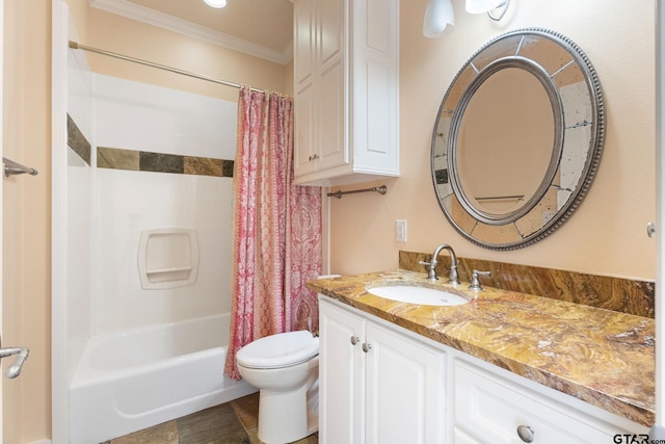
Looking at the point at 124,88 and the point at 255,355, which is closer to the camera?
the point at 255,355

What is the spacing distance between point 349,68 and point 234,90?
1575mm

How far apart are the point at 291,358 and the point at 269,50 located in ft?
8.70

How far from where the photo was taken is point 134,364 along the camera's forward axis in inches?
85.9

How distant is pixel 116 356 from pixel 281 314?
124cm

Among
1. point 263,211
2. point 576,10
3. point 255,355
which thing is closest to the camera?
point 576,10

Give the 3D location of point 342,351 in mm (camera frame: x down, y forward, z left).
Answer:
(497, 1138, -38)

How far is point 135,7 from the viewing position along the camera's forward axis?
223cm

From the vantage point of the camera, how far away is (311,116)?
1824 mm

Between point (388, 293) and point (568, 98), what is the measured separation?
0.97m

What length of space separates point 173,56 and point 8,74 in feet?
4.77

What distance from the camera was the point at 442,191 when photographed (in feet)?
4.62

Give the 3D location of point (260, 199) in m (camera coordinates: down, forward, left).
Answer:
(-0.15, 1.96, 0.48)

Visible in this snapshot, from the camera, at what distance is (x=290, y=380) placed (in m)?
1.53

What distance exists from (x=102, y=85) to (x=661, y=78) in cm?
284

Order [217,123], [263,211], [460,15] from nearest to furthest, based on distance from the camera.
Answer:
1. [460,15]
2. [263,211]
3. [217,123]

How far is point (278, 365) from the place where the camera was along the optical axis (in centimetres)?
148

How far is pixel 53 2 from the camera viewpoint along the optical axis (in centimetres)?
144

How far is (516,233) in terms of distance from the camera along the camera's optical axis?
1141 mm

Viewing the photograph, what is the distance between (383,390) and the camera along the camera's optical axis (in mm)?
950

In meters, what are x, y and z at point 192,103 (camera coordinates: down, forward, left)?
(-0.99, 2.48, 1.17)

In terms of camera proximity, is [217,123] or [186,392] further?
[217,123]

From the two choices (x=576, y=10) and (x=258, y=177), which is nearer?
(x=576, y=10)
